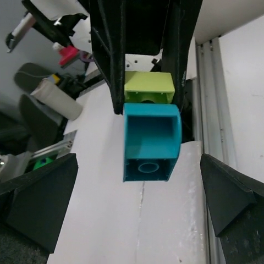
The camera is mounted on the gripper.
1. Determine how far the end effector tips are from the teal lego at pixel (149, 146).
30 mm
